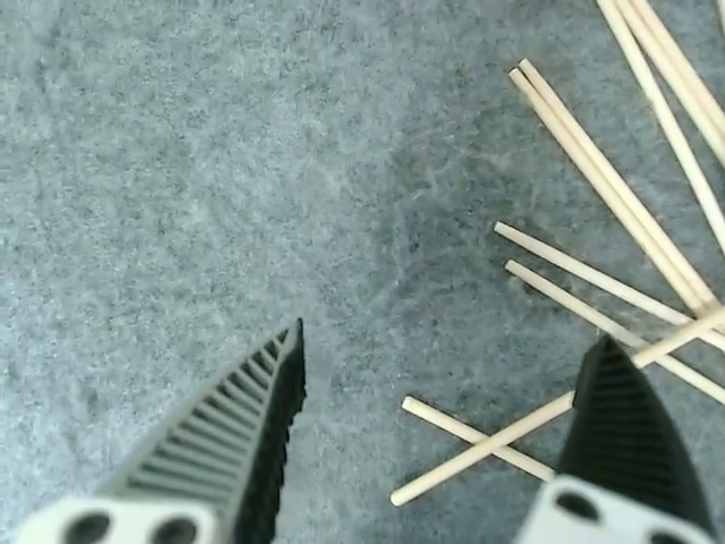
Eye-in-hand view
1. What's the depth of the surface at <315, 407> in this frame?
about 8.4 inches
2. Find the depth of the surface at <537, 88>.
about 8.2 inches
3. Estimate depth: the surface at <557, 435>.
about 8.2 inches
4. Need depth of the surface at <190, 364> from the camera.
about 8.4 inches
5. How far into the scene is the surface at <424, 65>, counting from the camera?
about 8.4 inches
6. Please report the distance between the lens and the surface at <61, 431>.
about 8.4 inches
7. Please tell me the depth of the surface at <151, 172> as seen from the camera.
about 8.5 inches
